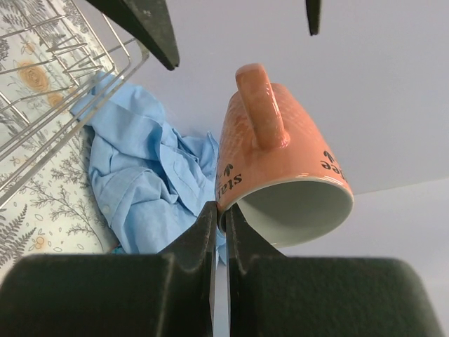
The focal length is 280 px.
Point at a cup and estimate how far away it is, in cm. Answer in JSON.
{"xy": [278, 168], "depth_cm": 11.8}
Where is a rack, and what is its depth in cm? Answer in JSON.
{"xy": [53, 33], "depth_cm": 40.4}
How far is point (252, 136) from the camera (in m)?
0.136
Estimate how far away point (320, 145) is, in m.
0.132
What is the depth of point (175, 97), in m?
0.592
